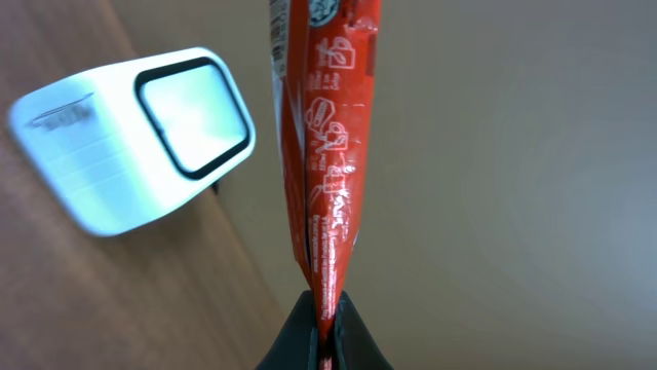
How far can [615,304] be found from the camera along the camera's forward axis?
39.6 cm

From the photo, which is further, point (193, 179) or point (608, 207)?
point (608, 207)

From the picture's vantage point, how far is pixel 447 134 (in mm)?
333

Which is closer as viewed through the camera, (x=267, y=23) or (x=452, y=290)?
(x=267, y=23)

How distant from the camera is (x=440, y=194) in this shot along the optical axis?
0.360m

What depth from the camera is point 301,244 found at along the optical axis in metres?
0.076

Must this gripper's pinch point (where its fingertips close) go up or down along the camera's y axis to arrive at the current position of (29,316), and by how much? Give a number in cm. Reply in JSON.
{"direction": "down", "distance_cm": 3.2}

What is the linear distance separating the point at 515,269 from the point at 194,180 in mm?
369

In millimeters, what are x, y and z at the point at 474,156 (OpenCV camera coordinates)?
(153, -28, 340)

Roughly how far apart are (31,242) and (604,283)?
0.534 meters

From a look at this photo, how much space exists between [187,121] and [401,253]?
0.278m

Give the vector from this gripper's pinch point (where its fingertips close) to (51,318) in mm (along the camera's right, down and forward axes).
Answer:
(-145, 36, 81)

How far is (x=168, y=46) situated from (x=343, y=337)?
33.6 cm

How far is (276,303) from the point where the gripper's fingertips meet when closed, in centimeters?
36.7

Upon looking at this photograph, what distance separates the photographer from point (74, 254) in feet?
0.650

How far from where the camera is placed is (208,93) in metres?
0.249

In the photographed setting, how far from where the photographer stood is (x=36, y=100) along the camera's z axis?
180mm

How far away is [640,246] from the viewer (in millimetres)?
363

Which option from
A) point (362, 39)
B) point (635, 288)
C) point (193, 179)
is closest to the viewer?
point (362, 39)

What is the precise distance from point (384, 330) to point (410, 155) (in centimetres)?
24.6

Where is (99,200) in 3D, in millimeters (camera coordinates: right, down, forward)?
(-136, 10, 199)

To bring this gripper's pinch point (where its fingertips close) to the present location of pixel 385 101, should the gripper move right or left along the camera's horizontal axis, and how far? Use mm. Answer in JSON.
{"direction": "right", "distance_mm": 59}

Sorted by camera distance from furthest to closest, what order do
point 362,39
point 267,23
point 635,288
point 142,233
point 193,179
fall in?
point 635,288, point 267,23, point 142,233, point 193,179, point 362,39

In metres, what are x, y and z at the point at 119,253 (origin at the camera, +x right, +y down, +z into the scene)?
(-0.142, 0.048, 0.228)

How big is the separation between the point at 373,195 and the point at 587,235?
0.241 metres

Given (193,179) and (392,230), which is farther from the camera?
(392,230)

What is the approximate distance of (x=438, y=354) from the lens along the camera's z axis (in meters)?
0.454
